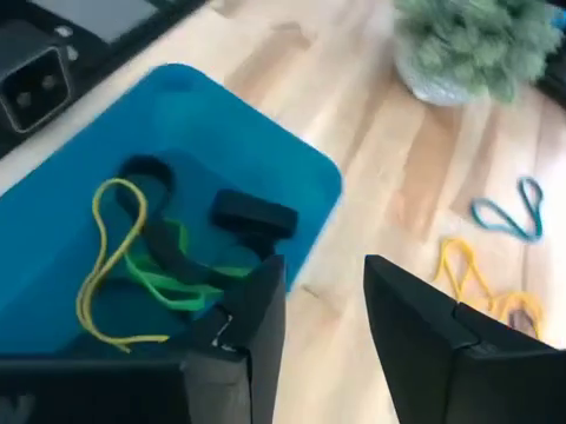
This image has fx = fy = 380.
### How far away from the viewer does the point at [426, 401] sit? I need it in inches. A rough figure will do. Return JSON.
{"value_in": 3}

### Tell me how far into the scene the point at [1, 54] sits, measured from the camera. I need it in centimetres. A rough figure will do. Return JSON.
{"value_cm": 20}

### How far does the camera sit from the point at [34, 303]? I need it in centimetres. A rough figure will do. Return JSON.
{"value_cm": 21}

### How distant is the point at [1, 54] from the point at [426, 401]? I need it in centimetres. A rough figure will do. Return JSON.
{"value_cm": 25}

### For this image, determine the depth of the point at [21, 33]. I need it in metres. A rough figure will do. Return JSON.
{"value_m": 0.21}

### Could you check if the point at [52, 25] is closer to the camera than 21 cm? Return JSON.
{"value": false}

